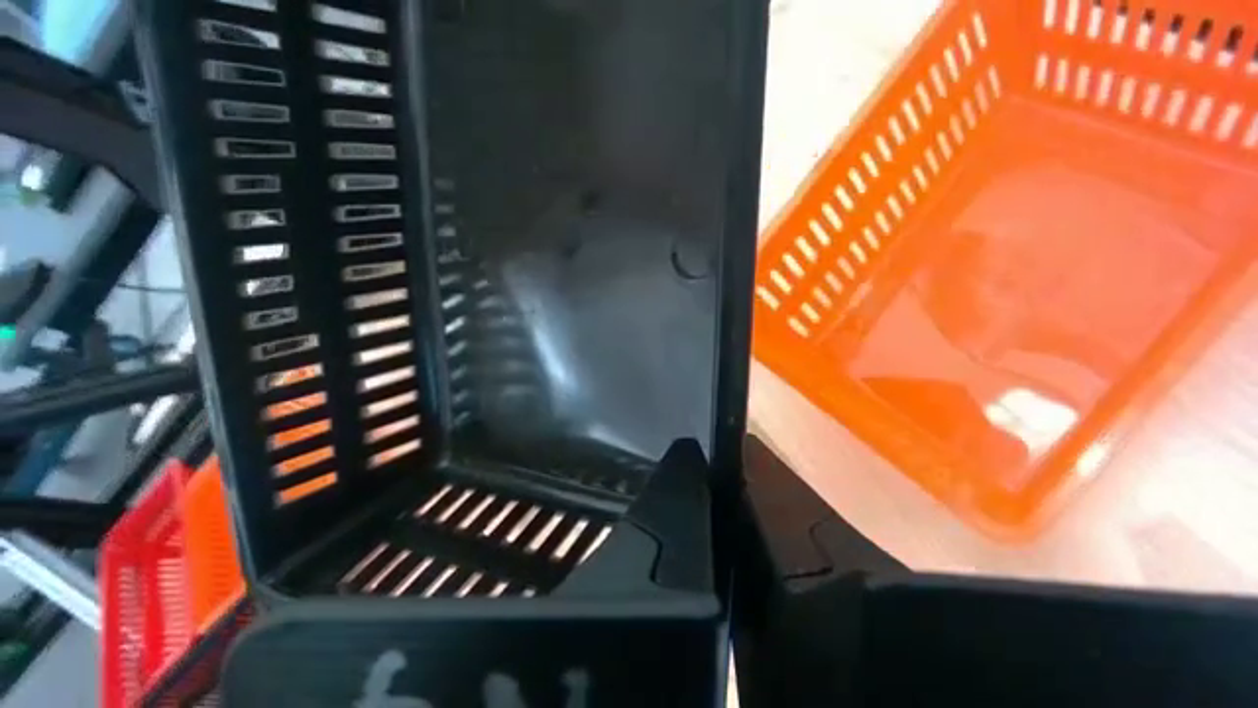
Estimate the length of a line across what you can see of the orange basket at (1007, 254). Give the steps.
Physical size ≈ 12.9 cm
Edges: (883, 84), (1210, 340)
Size in the image = √((1210 - 883)² + (340 - 84)²) = 415 px
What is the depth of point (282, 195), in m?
0.134
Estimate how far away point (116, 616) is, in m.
0.482
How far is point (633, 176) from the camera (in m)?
0.140
